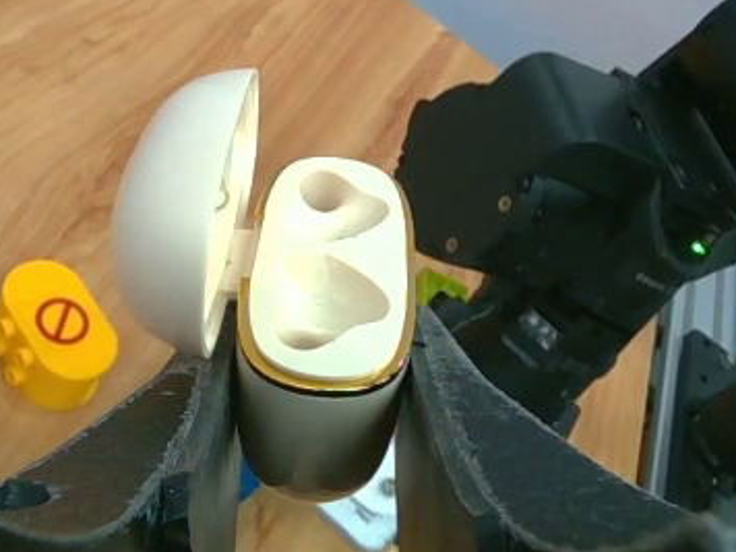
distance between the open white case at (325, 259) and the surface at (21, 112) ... 16.7 inches
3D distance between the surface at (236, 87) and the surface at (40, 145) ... 15.7 inches
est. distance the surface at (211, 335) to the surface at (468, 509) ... 1.9 inches
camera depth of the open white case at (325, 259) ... 4.7 inches
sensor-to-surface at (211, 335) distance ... 4.5 inches
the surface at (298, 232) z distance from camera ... 4.8 inches
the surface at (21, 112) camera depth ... 19.3 inches
